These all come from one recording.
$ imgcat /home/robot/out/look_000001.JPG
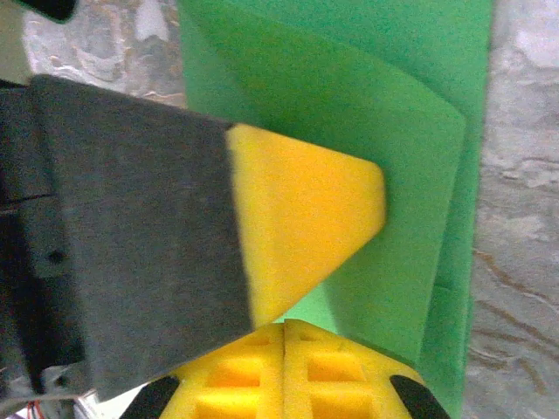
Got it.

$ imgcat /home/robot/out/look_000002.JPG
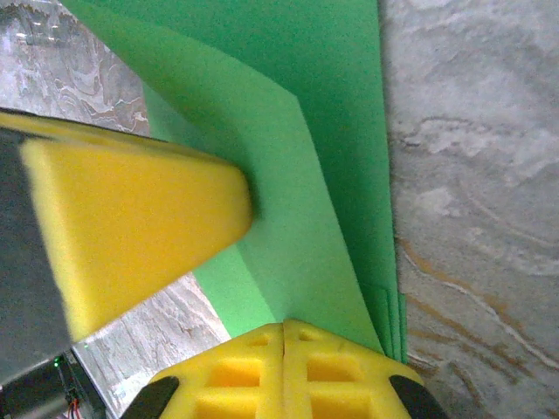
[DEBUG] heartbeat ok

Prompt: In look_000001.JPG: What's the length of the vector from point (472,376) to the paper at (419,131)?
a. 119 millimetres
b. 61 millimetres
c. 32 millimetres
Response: b

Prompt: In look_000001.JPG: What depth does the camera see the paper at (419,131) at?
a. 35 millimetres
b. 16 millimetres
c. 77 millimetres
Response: c

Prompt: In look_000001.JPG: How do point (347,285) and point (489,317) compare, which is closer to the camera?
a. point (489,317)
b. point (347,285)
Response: a

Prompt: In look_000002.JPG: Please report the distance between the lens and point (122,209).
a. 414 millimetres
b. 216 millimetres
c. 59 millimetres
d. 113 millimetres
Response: c

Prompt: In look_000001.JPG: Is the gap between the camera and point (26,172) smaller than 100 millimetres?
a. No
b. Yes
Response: b

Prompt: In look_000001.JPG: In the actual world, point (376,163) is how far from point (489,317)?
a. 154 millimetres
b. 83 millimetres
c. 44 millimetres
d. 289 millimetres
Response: c

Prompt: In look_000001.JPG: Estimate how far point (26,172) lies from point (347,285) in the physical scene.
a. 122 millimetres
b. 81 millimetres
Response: b

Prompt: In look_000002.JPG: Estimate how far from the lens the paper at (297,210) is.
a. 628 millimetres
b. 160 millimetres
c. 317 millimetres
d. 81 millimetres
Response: d

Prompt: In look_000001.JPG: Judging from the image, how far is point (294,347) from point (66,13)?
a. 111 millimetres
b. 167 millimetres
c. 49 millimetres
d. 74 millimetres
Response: a

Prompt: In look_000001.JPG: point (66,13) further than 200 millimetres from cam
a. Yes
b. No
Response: b

